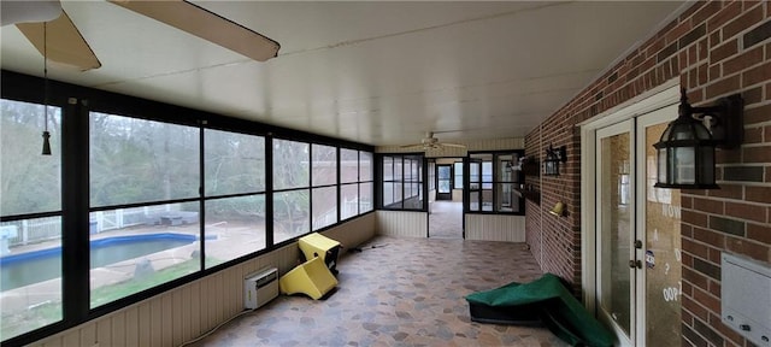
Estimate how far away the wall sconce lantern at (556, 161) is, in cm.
378.7
